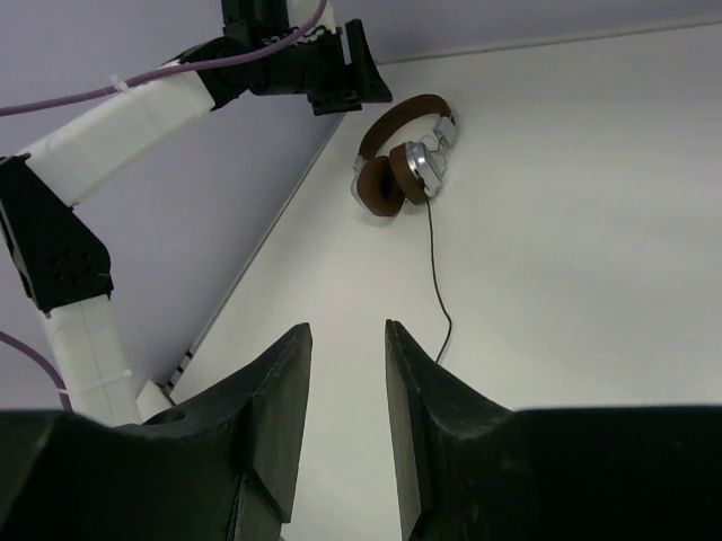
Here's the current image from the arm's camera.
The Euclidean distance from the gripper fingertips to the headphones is 0.419 m.
